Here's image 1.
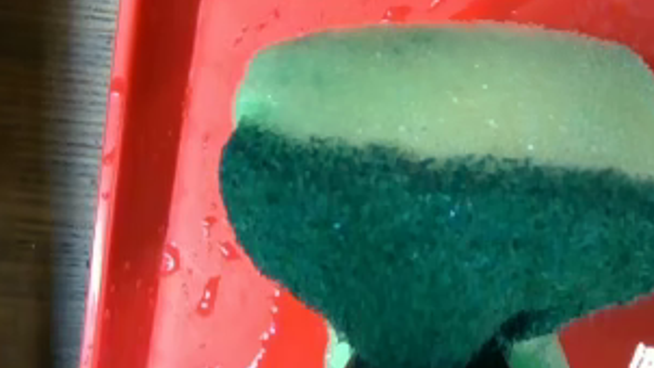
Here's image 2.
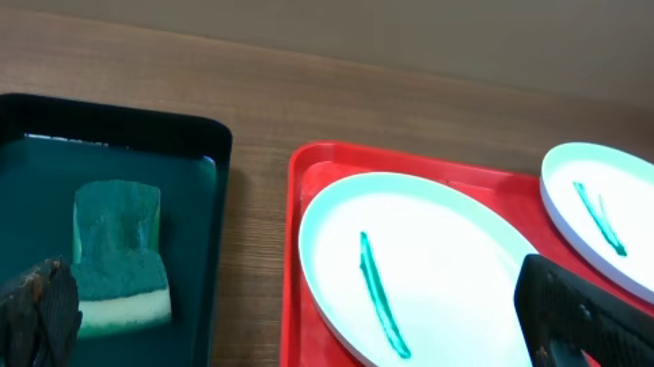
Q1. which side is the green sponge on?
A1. Left

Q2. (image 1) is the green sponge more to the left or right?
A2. Right

